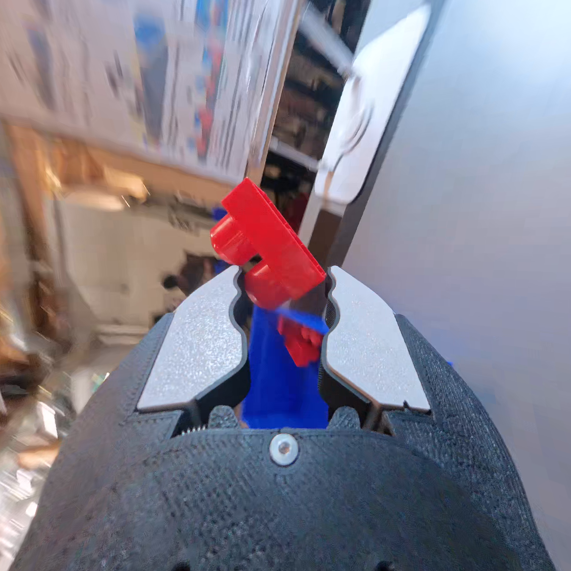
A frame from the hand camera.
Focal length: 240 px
How far off is the point at (125, 270) from whoever took this picture in millimetres? Format: JSON
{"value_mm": 4271}
Of the two, the point at (260, 139) and the point at (67, 275), which is closest to the camera? Format: JSON
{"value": "point at (260, 139)"}
What's the distance to the point at (357, 168) from the camera position in millimetres? Format: JSON
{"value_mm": 359}
Distance of the point at (9, 235) from the lens in millimetres? Format: JSON
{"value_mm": 2440}
what is distance of the point at (191, 17) to the camera
I need it in millimetres. Format: JSON
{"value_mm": 266}
i need the depth for the point at (492, 36)
I need it in millimetres. Format: JSON
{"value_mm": 208}
From the point at (191, 17), how far is the point at (357, 168) in millimetres? Format: JSON
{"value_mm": 262}
